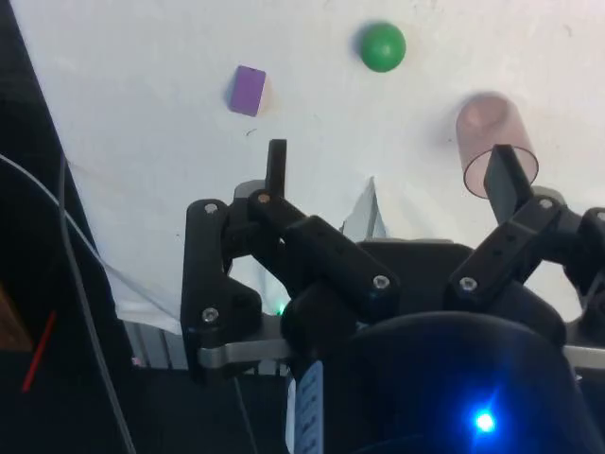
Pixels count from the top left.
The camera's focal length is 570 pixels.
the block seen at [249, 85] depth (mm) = 590
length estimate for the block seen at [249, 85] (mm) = 47
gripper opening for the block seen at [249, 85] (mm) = 29
